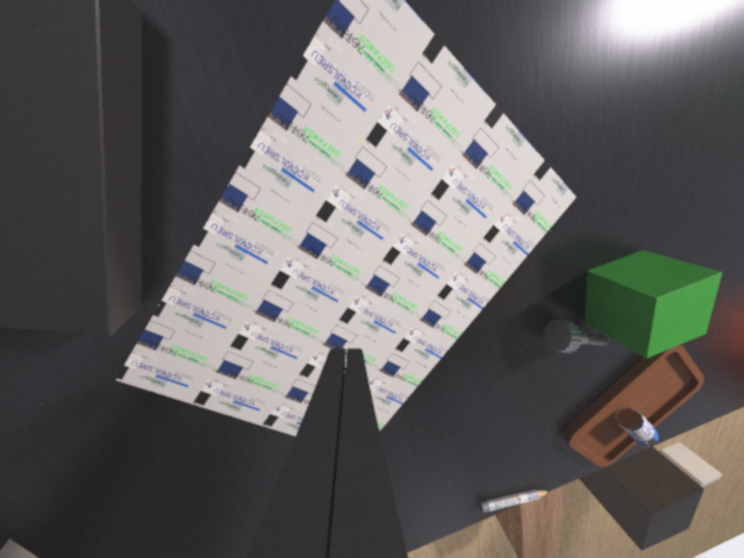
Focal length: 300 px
Is the tray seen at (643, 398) less than 30 inches away from the gripper tips or not?
Options: No | Yes
Answer:
Yes
Do you know how far the fingertips are from the bolt?
Options: 12 inches | 9 inches | 6 inches | 4 inches
Answer:
9 inches
How far does the TCP still need to travel forward to reach the level of the cube seen at (650, 301)?
Options: 6 inches | 3 inches
Answer:
3 inches
Are the gripper fingertips closer than 9.5 inches to the sheet of paper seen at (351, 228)?
Options: Yes | No
Answer:
Yes
